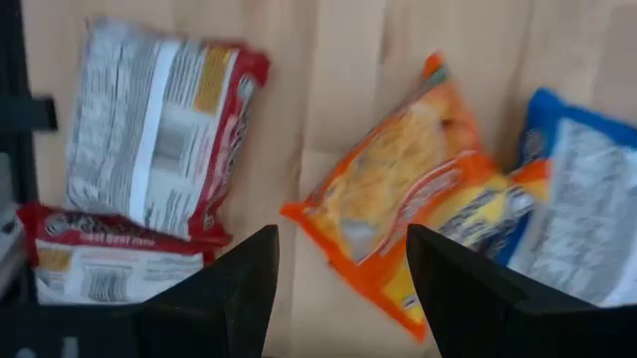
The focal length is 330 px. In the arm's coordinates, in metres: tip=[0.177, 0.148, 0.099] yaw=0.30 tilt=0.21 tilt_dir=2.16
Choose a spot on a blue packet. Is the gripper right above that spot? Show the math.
Blue packet: pixel (576, 208)
Spot straight below the gripper: (341, 187)
Gap right in the picture ≈ 0.134 m
Gap up in the picture ≈ -0.009 m
Picture right, in the arm's axes = (cos(yaw), sin(yaw)) = (cos(0.30), sin(0.30)) = (0.955, 0.296)
Picture up, in the arm's axes = (-sin(yaw), cos(yaw)) = (-0.296, 0.955)
Move = gap right * picture right + gap up * picture up = 0.134 * (0.955, 0.296) + (-0.009) * (-0.296, 0.955) = (0.131, 0.031) m
Goal = tip + move = (0.177, 0.148) + (0.131, 0.031) = (0.308, 0.179) m
Length of the move = sqrt(0.131^2 + 0.031^2) = 0.135 m
Lined up (within 0.02 m)? 0.135 >= 0.02, so no
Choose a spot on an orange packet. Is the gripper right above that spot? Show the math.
Orange packet: pixel (399, 224)
Spot straight below the gripper: (341, 187)
Gap right in the picture ≈ 0.035 m
Gap up in the picture ≈ -0.020 m
Picture right, in the arm's axes = (cos(yaw), sin(yaw)) = (cos(0.30), sin(0.30)) = (0.955, 0.296)
Picture up, in the arm's axes = (-sin(yaw), cos(yaw)) = (-0.296, 0.955)
Move = gap right * picture right + gap up * picture up = 0.035 * (0.955, 0.296) + (-0.020) * (-0.296, 0.955) = (0.039, -0.009) m
Goal = tip + move = (0.177, 0.148) + (0.039, -0.009) = (0.216, 0.139) m
Length of the move = sqrt(0.039^2 + (-0.009)^2) = 0.040 m
Lined up (within 0.02 m)? 0.040 >= 0.02, so no
